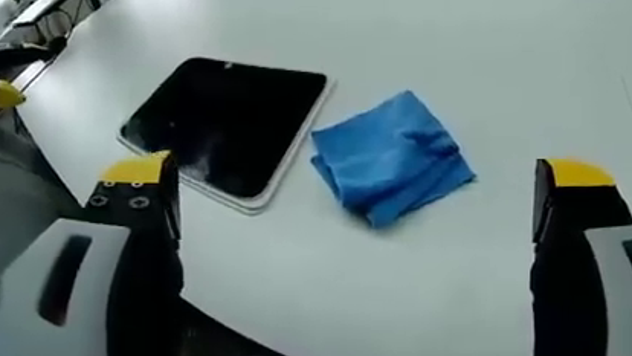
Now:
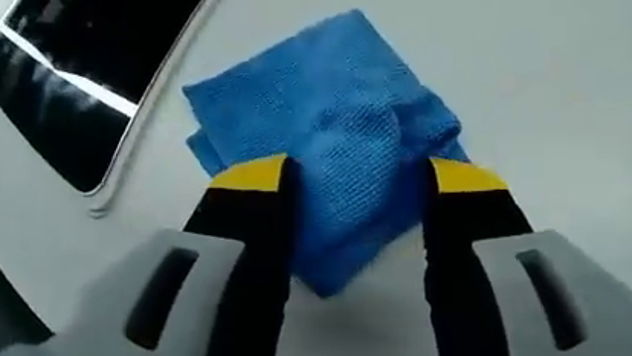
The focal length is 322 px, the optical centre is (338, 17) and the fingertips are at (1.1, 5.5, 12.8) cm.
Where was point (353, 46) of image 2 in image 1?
[405, 109]
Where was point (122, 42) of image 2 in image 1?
[265, 118]
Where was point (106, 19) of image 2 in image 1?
[247, 105]
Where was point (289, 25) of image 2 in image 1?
[374, 101]
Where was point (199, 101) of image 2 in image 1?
[318, 140]
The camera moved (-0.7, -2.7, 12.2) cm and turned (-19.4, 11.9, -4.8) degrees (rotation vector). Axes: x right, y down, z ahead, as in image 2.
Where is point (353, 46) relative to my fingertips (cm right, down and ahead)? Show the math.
Same point in image 1: (405, 109)
Lens distortion: too large to triangulate
Depth by eye ≈ 13.4 cm
Right of the camera = (x − centre x) × depth / focal length = (353 − 338) × 13.4 / 322 = 0.6 cm
Down from the camera = (y − centre y) × depth / focal length = (46 − 17) × 13.4 / 322 = 1.2 cm
From the fingertips = (right, down, depth) − fingertips = (0.6, 1.2, 13.4) − (1.1, 5.5, 12.8) = (-0.5, -4.3, 0.6) cm
If I closed now, would that point be between the fingertips? no
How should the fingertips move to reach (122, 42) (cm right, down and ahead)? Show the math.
Same point in image 1: (265, 118)
Lens distortion: too large to triangulate
Depth by eye ≈ 16.0 cm
Right of the camera ≈ -12.9 cm
Down from the camera ≈ 1.5 cm
From the fingertips = (right, down, depth) − fingertips = (-12.9, 1.5, 16.0) − (1.1, 5.5, 12.8) = (-14.0, -4.0, 3.2) cm
If I closed now, would that point be between the fingertips? no
